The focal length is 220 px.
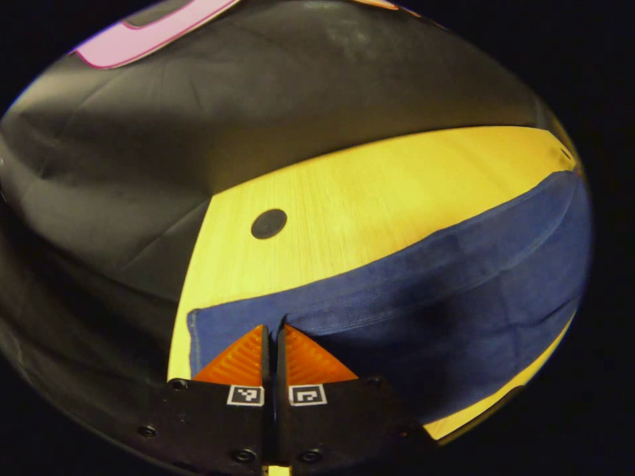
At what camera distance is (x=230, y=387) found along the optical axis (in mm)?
58

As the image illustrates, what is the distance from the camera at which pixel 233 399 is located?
5.1cm

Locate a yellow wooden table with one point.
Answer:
(368, 192)

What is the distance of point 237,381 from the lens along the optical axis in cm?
6.9

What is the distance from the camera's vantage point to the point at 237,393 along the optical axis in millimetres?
55

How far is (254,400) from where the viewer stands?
5.3 centimetres
